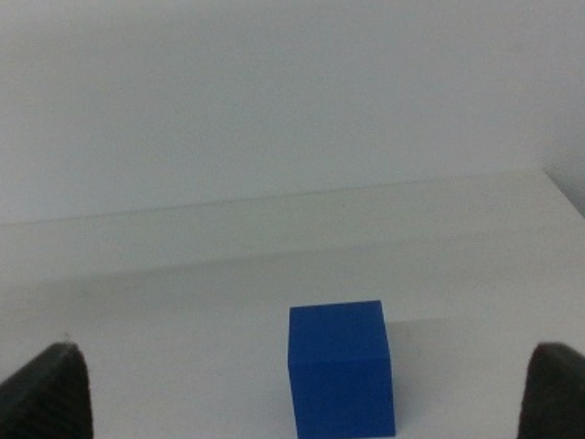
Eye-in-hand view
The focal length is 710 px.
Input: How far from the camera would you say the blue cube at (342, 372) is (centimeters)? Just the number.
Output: 34.1
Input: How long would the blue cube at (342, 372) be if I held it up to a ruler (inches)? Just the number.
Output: 2.6
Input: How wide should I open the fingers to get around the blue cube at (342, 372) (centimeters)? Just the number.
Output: 4.8
